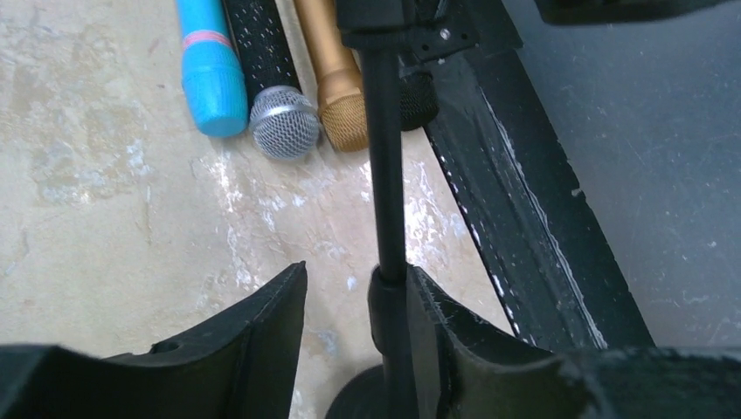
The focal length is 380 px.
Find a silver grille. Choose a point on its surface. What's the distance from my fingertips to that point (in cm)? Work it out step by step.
Where the fingertips would meet: at (356, 274), depth: about 14.8 cm
Silver grille: at (272, 92), depth: about 26.9 cm
Ahead = object depth - fingertip depth = 26.9 - 14.8 = 12.1 cm
Right of the fingertips: about -6.7 cm
Down from the fingertips: about -11.0 cm
Straight-line distance = sqrt(ahead^2 + right^2 + down^2) = sqrt(12.1^2 + (-6.7)^2 + (-11.0)^2) = 17.7 cm
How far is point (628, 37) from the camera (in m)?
0.376
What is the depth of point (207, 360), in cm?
6.2
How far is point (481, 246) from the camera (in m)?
0.315
